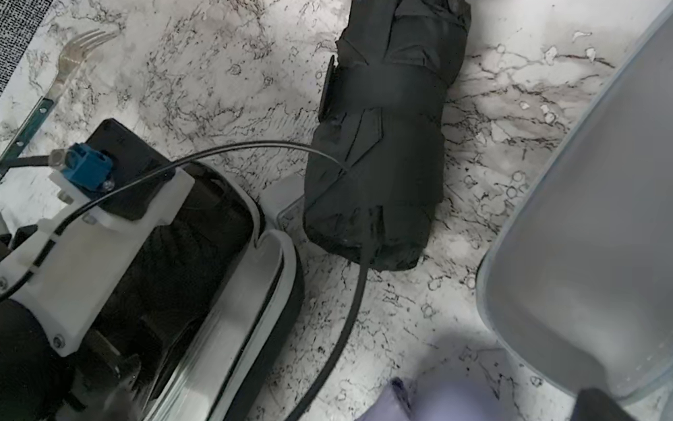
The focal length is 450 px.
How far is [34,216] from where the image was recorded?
1.546 ft

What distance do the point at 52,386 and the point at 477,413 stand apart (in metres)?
0.179

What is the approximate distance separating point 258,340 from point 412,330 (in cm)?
8.8

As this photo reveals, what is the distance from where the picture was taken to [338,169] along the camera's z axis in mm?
227

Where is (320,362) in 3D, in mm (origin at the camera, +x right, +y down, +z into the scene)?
(-9, 81, 275)

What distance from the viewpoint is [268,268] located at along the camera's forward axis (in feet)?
0.936

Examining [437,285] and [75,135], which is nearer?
[437,285]

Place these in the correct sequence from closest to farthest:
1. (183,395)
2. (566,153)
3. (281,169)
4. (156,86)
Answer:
(566,153)
(183,395)
(281,169)
(156,86)

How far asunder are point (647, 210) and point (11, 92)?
667 mm

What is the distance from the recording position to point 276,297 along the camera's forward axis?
0.908 feet

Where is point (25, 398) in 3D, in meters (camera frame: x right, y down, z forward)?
(-0.125, 0.069, 0.197)

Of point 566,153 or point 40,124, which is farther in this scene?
point 40,124

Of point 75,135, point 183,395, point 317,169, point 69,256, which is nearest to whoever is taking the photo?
point 69,256

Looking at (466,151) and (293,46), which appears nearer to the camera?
(466,151)

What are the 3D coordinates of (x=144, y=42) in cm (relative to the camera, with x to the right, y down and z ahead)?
(-18.8, -15.5, 44.1)

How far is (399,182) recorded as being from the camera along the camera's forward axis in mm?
217

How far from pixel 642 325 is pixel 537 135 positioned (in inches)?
3.73

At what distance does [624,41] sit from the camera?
0.219m

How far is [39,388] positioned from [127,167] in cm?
9.2

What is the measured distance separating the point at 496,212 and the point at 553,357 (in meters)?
0.070

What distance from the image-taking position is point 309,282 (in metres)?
0.289

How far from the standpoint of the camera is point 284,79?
33.4 cm

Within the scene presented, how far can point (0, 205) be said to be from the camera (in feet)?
1.681
